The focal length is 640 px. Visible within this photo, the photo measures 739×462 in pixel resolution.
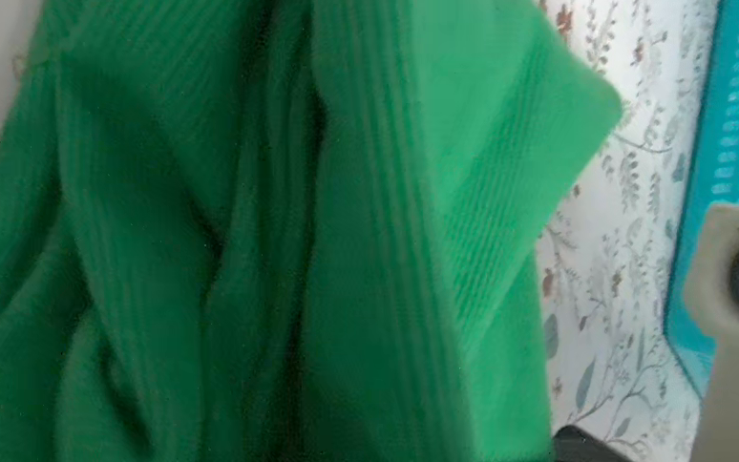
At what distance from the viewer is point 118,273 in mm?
84

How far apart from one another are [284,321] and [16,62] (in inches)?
2.26

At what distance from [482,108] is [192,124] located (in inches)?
2.29

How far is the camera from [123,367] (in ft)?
0.273

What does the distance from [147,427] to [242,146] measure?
0.130 feet

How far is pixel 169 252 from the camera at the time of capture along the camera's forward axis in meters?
0.090

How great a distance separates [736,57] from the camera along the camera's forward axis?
49.5 centimetres

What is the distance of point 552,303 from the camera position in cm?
28.7

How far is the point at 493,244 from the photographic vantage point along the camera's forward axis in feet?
0.448

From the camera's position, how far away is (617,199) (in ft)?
1.142

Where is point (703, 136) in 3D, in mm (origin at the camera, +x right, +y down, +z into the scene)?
(200, -55, 482)

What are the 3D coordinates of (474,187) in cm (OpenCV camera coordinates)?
(1.8, -0.8, 13.2)

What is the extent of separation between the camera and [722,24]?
1.674ft

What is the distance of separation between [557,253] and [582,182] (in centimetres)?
3.6

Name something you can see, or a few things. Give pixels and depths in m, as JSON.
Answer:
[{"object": "hanging folds", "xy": [219, 282], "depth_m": 0.091}]
